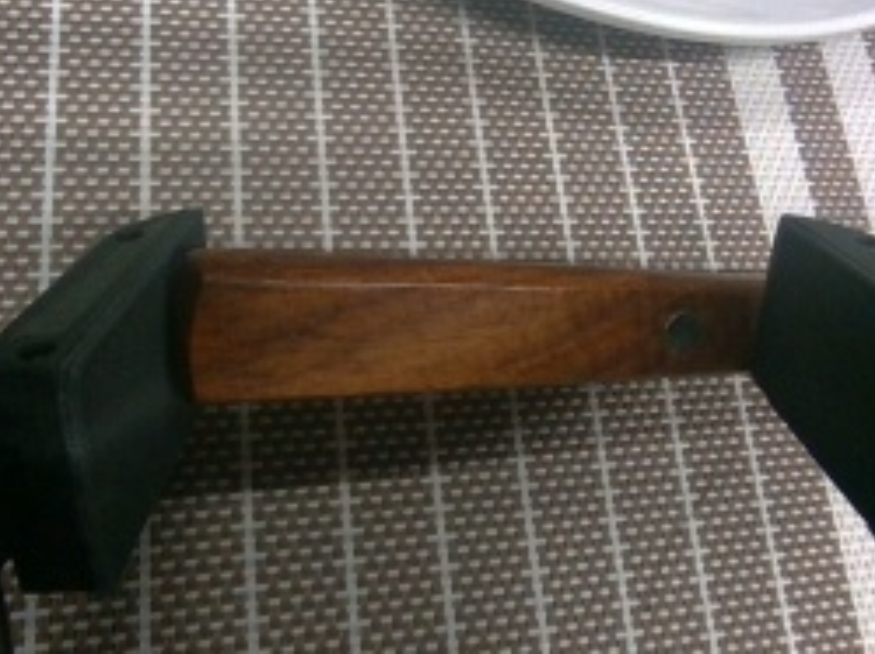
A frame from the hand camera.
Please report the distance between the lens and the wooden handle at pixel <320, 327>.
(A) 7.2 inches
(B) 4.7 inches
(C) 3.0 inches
(C) 3.0 inches
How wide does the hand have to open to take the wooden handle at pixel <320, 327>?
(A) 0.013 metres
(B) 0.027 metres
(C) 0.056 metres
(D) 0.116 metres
(A) 0.013 metres
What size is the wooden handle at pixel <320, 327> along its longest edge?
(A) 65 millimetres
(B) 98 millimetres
(A) 65 millimetres
